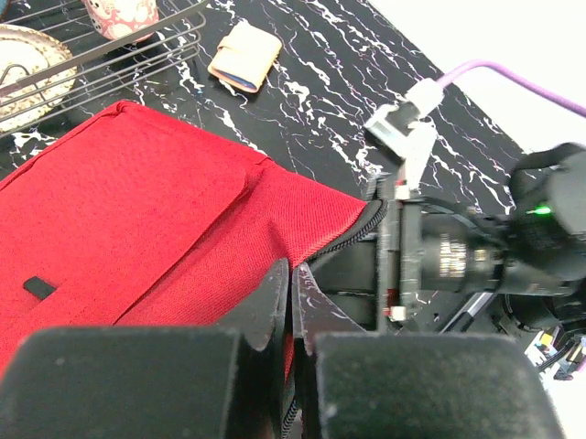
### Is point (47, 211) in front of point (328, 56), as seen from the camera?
yes

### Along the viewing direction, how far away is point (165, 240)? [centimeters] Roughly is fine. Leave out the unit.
35

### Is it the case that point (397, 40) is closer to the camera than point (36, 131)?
no

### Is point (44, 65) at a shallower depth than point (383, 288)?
no

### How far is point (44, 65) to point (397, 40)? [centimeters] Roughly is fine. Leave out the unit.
55

